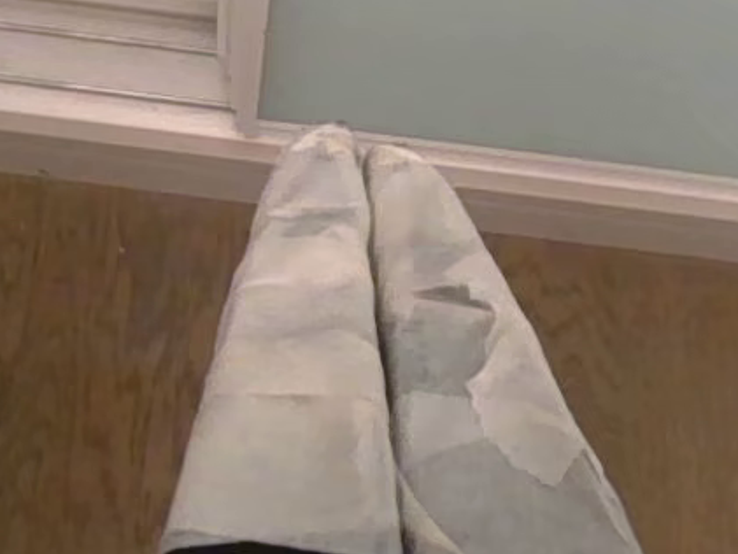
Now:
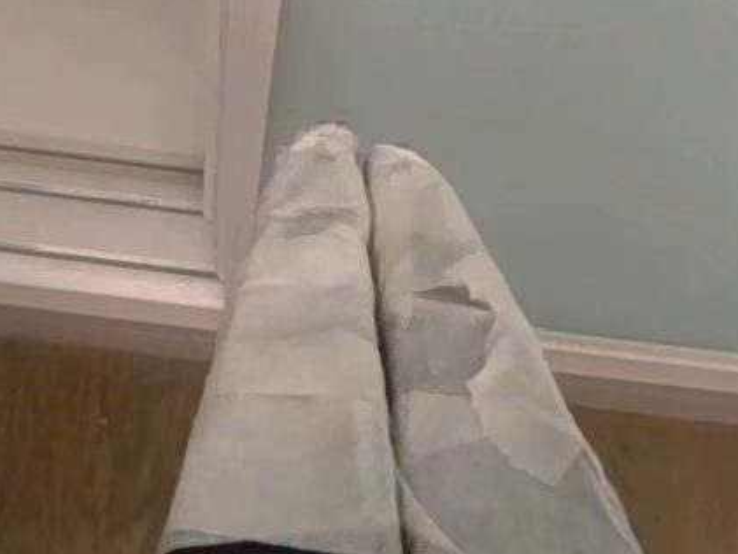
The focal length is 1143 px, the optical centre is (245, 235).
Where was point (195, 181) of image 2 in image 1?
[209, 27]
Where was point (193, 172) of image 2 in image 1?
[207, 19]
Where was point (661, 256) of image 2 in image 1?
[639, 61]
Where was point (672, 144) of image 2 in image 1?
out of view
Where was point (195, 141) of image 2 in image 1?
out of view
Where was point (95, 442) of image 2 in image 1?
[115, 268]
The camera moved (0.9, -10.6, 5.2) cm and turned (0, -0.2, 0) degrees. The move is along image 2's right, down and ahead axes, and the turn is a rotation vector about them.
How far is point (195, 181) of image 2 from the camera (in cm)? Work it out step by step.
Match in image 1: (209, 27)
Lens distortion: small
With the camera's turn undone = (209, 27) rotated by (0, 0.2, 0) degrees = (213, 27)
Disparity in y = 27 − 181 = -154 px
Pixels from centre = 27 − 235 = -208 px
Depth = (focal length × move down − pixels from centre × move ahead) ÷ disparity = (1143 × (-10.6) − (-208) × 5.2) ÷ (-154) = (-12115.8 − (-1081.6)) ÷ (-154) = -11034.2 ÷ (-154) = 71.7 cm
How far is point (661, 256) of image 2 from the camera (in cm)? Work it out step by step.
Match in image 1: (639, 61)
Lens distortion: small
With the camera's turn undone = (639, 61) rotated by (0, 0.2, 0) degrees = (643, 61)
Disparity in y = 61 − 256 = -195 px
Pixels from centre = 61 − 235 = -174 px
Depth = (focal length × move down − pixels from centre × move ahead) ÷ disparity = (1143 × (-10.6) − (-174) × 5.2) ÷ (-195) = (-12115.8 − (-904.8)) ÷ (-195) = -11211 ÷ (-195) = 57.5 cm
